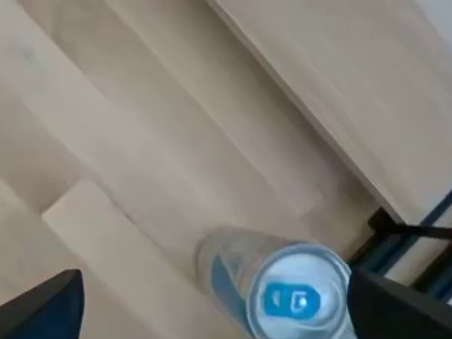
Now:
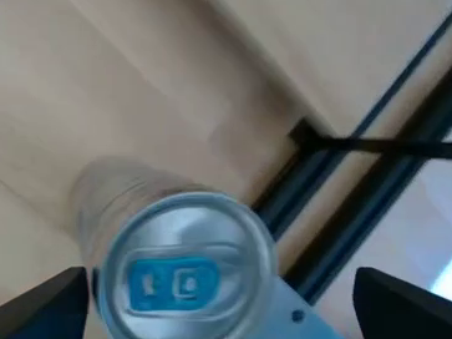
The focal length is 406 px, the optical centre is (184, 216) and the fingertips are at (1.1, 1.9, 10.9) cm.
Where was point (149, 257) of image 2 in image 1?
[279, 281]
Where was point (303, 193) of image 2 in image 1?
[381, 266]
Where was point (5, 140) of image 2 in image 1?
[157, 206]
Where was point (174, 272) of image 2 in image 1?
[293, 293]
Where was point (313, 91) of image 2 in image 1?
[389, 188]
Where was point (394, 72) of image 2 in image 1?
out of view
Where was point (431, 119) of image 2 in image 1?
out of view
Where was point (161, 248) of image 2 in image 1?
[287, 277]
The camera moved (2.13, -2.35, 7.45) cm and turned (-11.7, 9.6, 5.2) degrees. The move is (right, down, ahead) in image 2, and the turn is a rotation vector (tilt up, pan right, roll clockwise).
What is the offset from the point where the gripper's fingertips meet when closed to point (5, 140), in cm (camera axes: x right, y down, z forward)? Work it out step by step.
Match in image 1: (157, 206)
Lens distortion: small
Without the rotation = (157, 206) rotated by (11.7, -9.6, -5.2) degrees = (81, 126)
Shift in x = 81 - 5 = 76 px
Pixels from centre = 81 - 184 = -103 px
Depth = (focal length * move right - pixels from centre * move ahead) / shift = (406 * 2.13 - (-103) * 7.45) / 76 = (864.78 - (-767.35)) / 76 = 1632.13 / 76 = 21.5 cm
Right of the camera = (x - centre x) * depth / focal length = (5 - 184) * 21.5 / 406 = -9.5 cm
Down from the camera = (y - centre y) * depth / focal length = (140 - 216) * 21.5 / 406 = -4.0 cm
Offset = (right, down, depth) - fingertips = (-9.5, -4.0, 21.5) - (1.1, 1.9, 10.9) = (-10.6, -5.9, 10.6) cm
Between the fingers? no
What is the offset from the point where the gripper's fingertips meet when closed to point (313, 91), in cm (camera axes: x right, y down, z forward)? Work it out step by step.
Match in image 1: (389, 188)
Lens distortion: small
Without the rotation = (389, 188) rotated by (11.7, -9.6, -5.2) degrees = (309, 92)
Shift in x = 309 - 313 = -4 px, too small to triangulate
Estimated depth ~ 21.2 cm
Right of the camera = (x - centre x) * depth / focal length = (313 - 184) * 21.2 / 406 = 6.7 cm
Down from the camera = (y - centre y) * depth / focal length = (91 - 216) * 21.2 / 406 = -6.5 cm
Offset = (right, down, depth) - fingertips = (6.7, -6.5, 21.2) - (1.1, 1.9, 10.9) = (5.6, -8.4, 10.3) cm
Between the fingers? no
